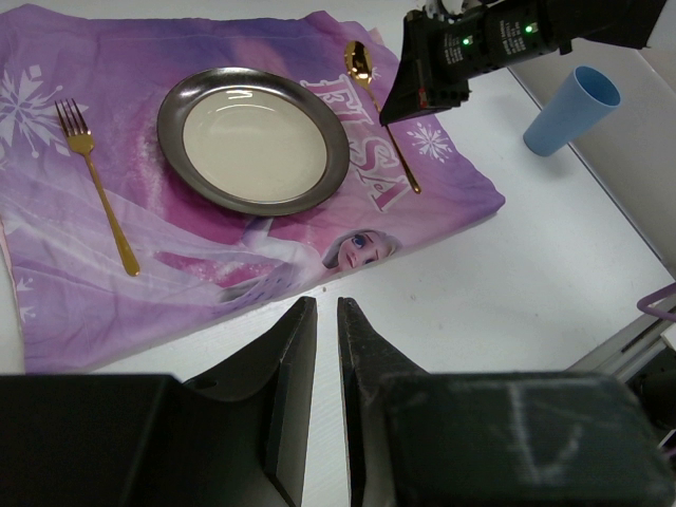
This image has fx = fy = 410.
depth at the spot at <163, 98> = 487 mm.
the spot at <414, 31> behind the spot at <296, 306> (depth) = 283 mm.
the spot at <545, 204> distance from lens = 646 mm.
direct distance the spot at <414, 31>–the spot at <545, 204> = 369 mm.
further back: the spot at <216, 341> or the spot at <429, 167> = The spot at <429, 167>.
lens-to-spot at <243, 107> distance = 519 mm.
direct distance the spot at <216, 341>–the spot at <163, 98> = 300 mm.
